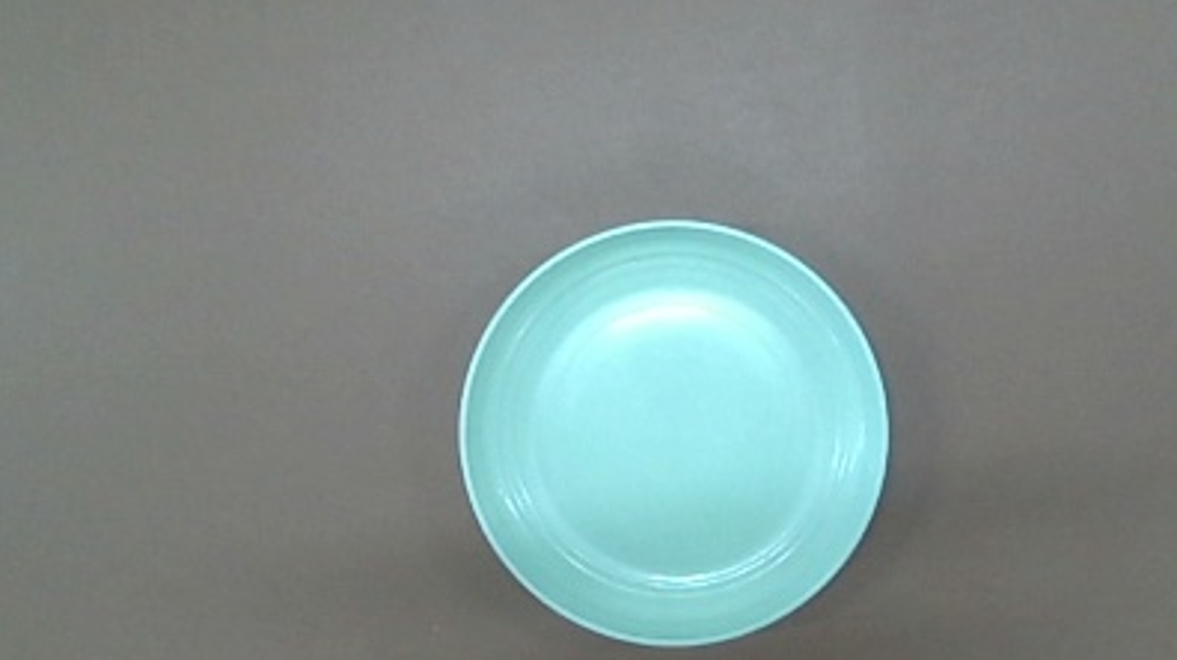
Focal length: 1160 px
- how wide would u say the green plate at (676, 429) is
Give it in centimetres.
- 19.6 cm
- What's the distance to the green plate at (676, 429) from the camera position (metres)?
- 0.545 m
